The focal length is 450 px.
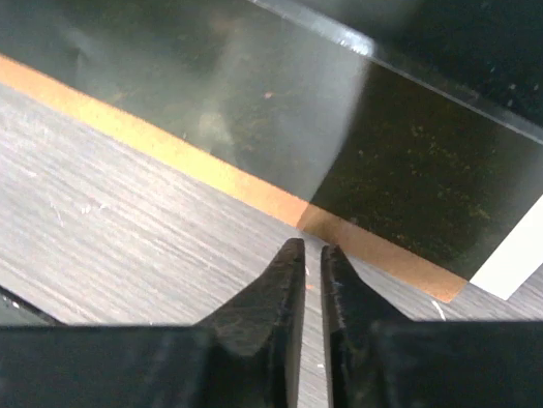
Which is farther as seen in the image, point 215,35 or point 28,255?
point 28,255

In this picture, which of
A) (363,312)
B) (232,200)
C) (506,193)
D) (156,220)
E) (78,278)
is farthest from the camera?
(78,278)

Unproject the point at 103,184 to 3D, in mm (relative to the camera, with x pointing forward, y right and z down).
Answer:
(184, -65, -8)

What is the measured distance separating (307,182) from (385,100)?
0.121 ft

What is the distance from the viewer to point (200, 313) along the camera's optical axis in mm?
214

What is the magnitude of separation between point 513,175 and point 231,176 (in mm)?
85

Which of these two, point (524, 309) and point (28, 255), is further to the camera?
point (28, 255)

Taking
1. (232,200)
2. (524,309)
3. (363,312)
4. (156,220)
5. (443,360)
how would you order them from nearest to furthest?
(443,360), (363,312), (524,309), (232,200), (156,220)

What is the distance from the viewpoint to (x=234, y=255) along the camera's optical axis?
17.7 centimetres

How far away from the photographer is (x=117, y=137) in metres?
0.160

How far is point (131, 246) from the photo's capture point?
0.203 metres

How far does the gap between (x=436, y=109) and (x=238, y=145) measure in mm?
61

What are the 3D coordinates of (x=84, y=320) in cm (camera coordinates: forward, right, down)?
(26.9, -10.6, 6.7)

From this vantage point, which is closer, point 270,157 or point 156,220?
point 270,157

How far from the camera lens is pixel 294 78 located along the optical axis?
0.387ft

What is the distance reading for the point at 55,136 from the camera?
0.586 feet

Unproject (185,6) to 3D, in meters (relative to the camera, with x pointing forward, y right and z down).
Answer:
(0.119, -0.022, -0.051)

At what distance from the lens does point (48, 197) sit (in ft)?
0.676

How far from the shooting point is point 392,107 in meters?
0.110

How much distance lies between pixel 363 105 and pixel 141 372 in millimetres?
95

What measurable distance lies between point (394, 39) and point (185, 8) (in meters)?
0.060

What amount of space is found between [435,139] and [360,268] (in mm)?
57

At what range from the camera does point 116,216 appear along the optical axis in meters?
0.194
